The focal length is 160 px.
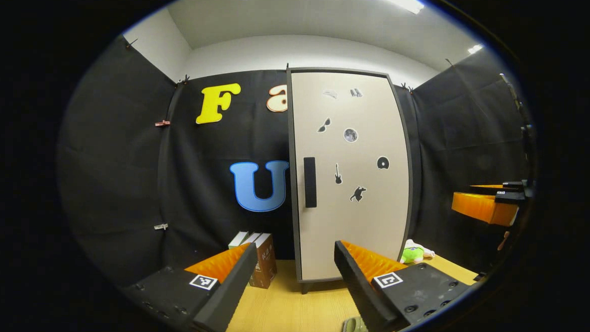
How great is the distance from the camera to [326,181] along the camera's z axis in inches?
17.01

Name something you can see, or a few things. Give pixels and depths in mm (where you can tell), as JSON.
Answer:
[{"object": "table", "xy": [295, 312]}, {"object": "tall beige cabinet", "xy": [349, 186], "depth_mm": 427}, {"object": "dark vertical handle", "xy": [310, 181], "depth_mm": 407}]

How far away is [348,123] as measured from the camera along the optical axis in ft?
1.438

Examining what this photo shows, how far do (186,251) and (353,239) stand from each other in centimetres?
98.6

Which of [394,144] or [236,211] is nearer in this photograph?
[394,144]

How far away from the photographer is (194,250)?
734 mm

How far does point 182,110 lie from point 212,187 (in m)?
0.630

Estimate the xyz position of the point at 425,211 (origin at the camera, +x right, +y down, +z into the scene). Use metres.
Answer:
(0.906, 0.351, 0.793)

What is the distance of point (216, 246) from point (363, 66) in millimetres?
1857

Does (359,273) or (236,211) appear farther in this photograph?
(236,211)

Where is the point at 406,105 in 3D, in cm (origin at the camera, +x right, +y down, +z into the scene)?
(88.6, -54.7, 96.0)

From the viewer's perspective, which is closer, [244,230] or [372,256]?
[372,256]

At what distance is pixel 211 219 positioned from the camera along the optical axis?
2.601 ft

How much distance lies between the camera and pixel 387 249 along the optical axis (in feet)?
1.329

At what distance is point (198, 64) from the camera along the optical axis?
2.981ft

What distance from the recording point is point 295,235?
0.434 m

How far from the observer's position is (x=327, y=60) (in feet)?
3.282

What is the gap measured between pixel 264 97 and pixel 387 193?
910 millimetres
